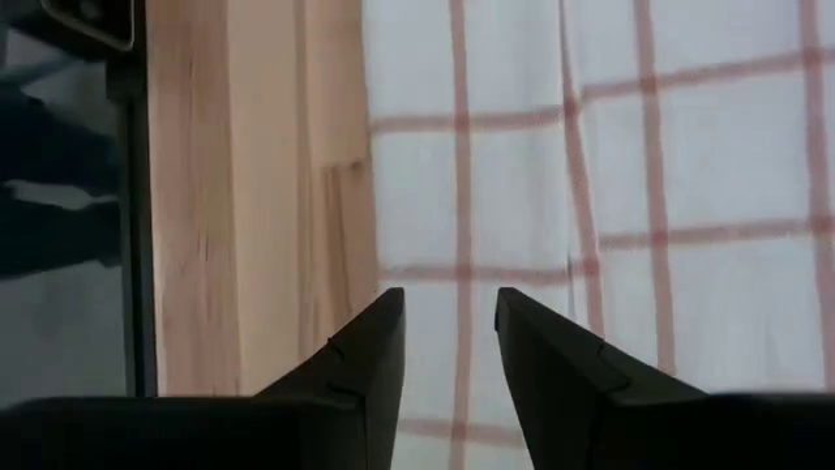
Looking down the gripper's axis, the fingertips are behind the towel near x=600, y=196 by 0.079 metres.
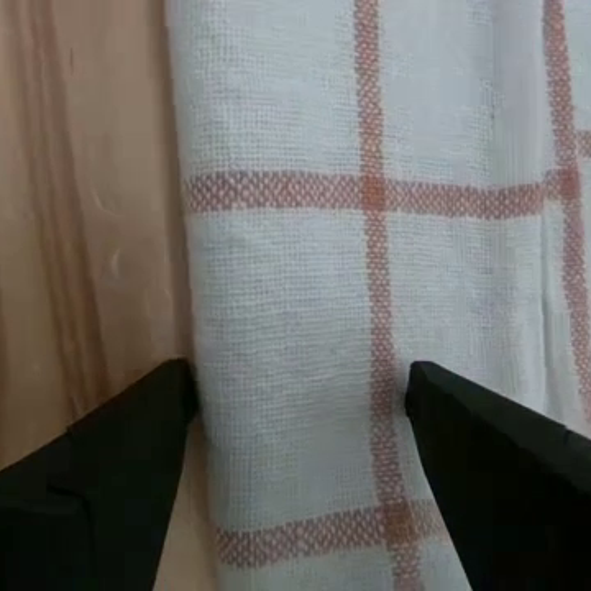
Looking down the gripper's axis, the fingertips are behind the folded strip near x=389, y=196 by 0.014 metres.
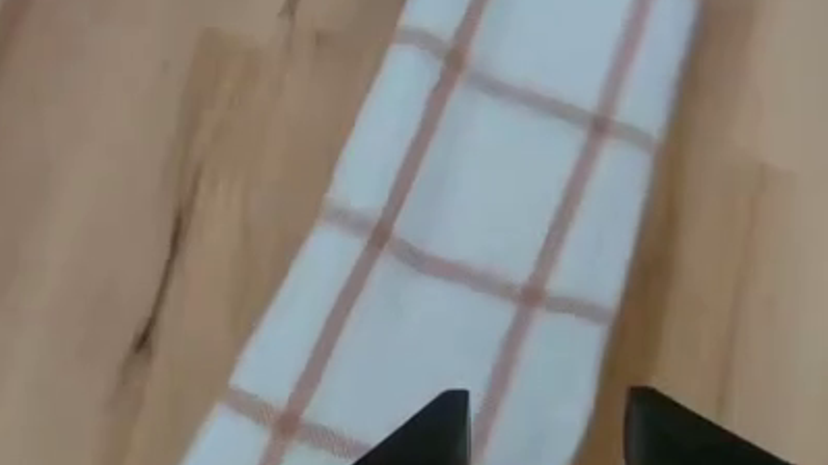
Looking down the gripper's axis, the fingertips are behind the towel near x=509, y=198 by 0.155 metres.
